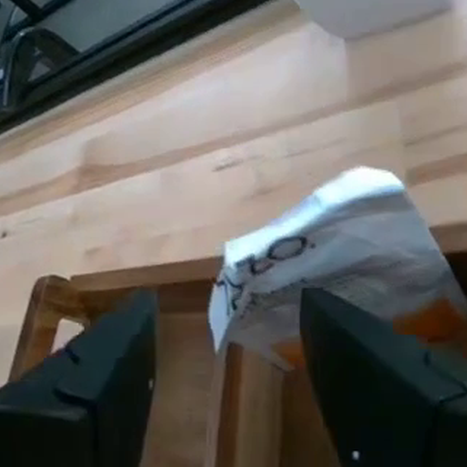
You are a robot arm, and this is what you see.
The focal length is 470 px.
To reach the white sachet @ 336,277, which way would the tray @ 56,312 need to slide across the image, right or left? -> right
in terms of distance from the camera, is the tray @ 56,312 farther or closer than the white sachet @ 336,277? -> farther
